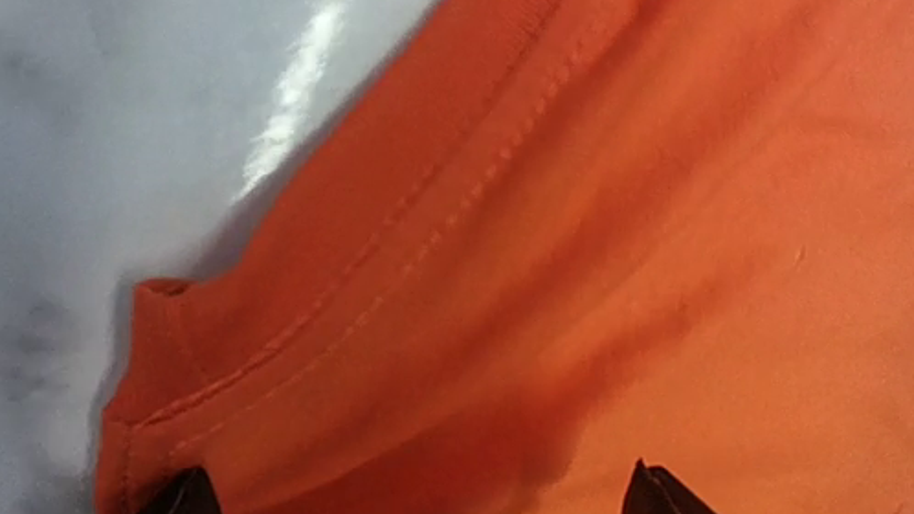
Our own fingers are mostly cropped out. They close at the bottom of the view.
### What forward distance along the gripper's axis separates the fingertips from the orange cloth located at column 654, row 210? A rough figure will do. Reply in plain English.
Ignoring sideways offset, the orange cloth located at column 654, row 210 is ahead of the fingertips along the gripper's pointing direction by 4 centimetres.

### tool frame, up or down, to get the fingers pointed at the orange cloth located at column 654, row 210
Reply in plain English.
In the gripper's own frame, the vertical direction toward the orange cloth located at column 654, row 210 is up.

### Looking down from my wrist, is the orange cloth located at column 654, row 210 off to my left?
No.

